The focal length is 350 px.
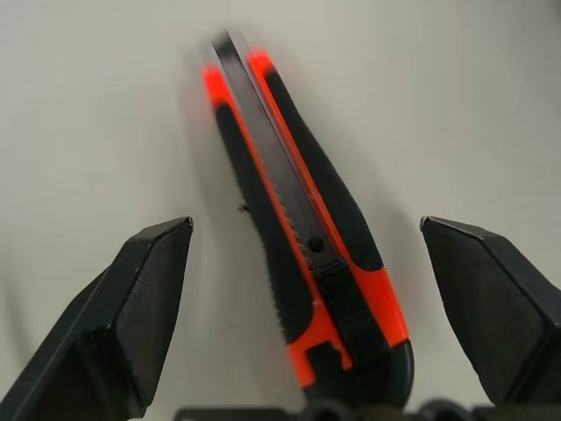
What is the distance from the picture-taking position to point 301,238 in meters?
0.10

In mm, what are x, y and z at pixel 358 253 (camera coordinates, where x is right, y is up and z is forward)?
(22, -12, 96)

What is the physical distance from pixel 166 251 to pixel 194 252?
30 mm

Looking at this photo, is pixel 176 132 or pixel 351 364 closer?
pixel 351 364

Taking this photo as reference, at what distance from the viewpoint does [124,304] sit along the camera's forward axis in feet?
0.20

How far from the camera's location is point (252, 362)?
0.10m

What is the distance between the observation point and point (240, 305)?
4.20 inches

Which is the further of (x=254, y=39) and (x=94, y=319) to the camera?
(x=254, y=39)

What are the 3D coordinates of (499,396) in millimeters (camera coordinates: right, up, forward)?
(44, -37, 68)

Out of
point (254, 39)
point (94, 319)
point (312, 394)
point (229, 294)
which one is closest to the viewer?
point (94, 319)

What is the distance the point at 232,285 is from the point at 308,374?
0.118 ft

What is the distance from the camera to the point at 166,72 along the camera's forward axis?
128mm

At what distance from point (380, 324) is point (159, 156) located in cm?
9.0

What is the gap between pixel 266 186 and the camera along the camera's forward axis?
4.39 inches

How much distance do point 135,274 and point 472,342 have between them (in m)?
0.07

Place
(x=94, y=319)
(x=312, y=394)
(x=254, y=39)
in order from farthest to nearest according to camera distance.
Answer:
(x=254, y=39) > (x=312, y=394) > (x=94, y=319)

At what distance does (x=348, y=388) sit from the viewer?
8.4cm

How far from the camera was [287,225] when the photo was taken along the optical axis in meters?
0.10

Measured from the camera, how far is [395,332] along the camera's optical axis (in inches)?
3.45

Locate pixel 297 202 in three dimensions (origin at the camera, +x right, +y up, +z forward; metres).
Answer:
(0.005, 0.003, 0.105)

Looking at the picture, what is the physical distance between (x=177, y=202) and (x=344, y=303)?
64 mm
